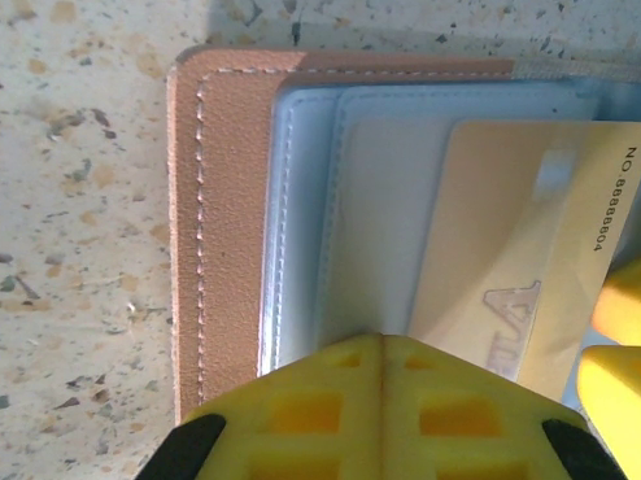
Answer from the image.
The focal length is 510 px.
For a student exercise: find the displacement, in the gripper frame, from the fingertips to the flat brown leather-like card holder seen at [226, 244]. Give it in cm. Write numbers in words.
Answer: Left by two centimetres, up by three centimetres, back by zero centimetres
